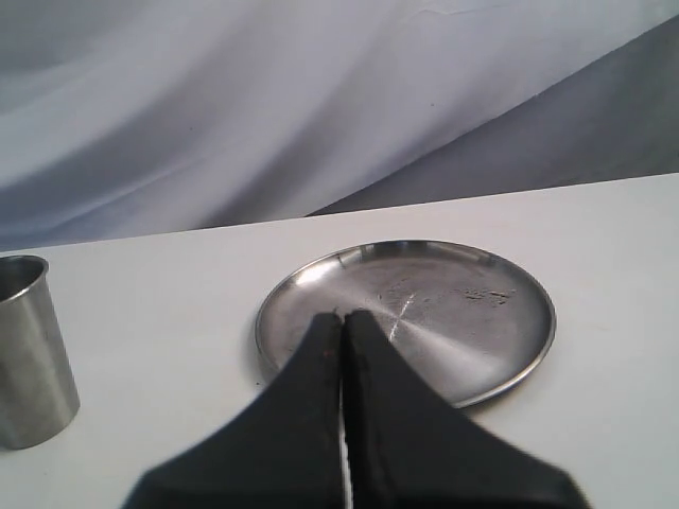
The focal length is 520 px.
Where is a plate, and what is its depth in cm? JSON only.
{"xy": [467, 308], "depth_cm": 43.6}
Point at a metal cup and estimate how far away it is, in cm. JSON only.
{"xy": [32, 351], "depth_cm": 34.6}
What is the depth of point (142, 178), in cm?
85.3
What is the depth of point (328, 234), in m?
0.632
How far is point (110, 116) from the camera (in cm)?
79.6
